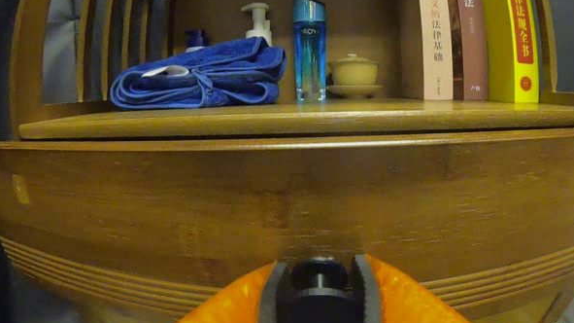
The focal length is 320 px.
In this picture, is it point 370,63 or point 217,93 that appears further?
point 370,63

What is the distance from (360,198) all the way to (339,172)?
0.019 m

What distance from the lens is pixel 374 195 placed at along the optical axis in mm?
150

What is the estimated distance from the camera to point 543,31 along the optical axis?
0.252 m

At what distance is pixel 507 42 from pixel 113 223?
43.5 cm

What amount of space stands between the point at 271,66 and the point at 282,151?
0.745 ft

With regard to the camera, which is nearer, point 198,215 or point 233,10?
point 198,215

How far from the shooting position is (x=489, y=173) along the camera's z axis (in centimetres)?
14.3

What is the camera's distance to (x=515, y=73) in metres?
0.287

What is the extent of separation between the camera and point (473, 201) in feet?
0.487

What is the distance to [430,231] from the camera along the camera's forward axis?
0.154 meters

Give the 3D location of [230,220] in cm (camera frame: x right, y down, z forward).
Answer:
(-2.9, 3.4, 15.8)

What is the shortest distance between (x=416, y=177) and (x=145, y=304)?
0.187 meters

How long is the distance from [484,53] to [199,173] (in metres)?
0.395

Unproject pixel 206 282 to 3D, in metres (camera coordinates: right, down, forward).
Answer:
(-0.048, 0.080, 0.168)

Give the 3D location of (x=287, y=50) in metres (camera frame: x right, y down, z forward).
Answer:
(-0.003, -0.226, 0.534)

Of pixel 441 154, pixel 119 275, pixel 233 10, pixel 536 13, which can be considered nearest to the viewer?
pixel 441 154

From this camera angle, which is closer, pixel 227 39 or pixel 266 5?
pixel 266 5

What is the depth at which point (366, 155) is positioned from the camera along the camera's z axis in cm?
14.6

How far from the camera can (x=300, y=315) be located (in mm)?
118

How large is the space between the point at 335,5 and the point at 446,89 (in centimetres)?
29.3

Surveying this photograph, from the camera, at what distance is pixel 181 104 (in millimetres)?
311

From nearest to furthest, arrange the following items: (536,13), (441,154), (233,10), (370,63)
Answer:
(441,154) < (536,13) < (370,63) < (233,10)
